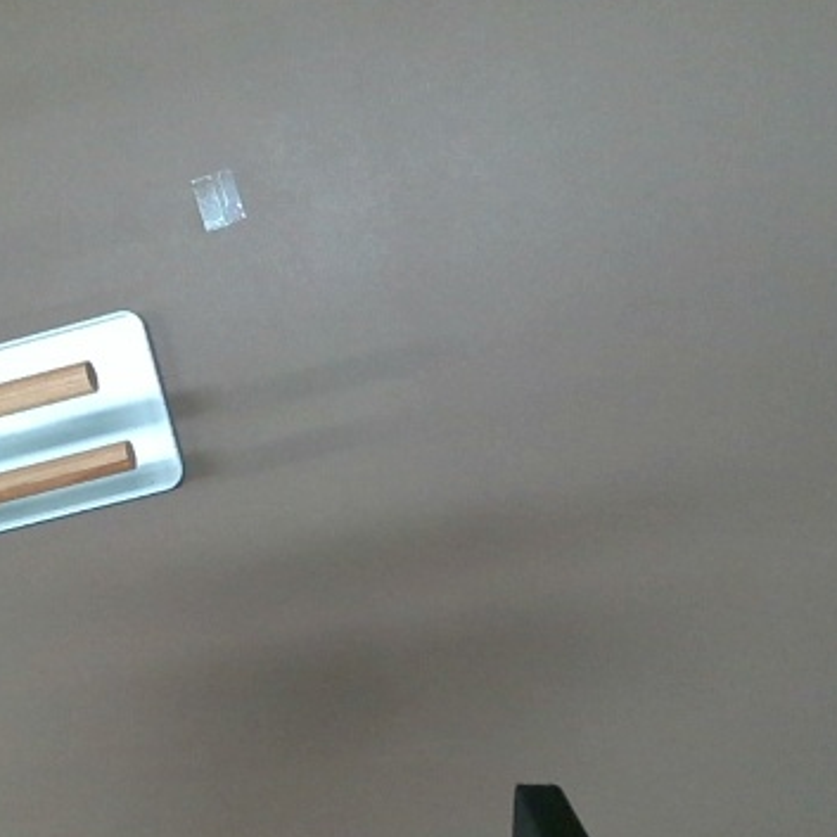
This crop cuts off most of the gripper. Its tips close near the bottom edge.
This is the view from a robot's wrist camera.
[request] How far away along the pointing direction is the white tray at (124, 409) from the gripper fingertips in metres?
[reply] Roughly 0.371m
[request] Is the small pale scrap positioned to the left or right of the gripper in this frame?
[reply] Left
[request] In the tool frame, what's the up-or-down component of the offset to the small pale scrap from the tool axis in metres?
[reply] Up 0.171m
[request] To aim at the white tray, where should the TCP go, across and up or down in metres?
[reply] Left 0.093m and up 0.056m
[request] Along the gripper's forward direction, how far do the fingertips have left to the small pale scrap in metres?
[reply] Roughly 0.370m
